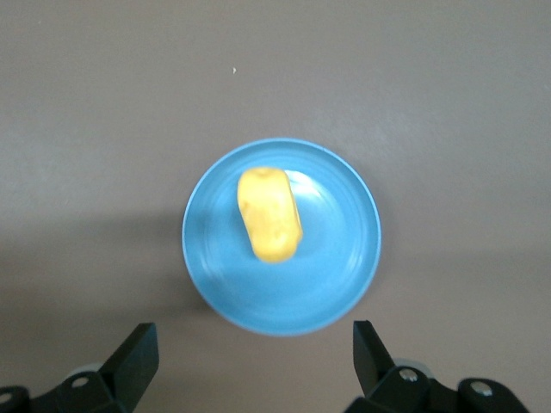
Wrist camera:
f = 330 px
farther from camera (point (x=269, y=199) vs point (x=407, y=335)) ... point (x=407, y=335)
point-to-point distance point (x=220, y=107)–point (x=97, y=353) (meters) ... 0.30
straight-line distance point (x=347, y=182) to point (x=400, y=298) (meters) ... 0.14
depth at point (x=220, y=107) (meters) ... 0.35
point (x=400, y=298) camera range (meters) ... 0.35
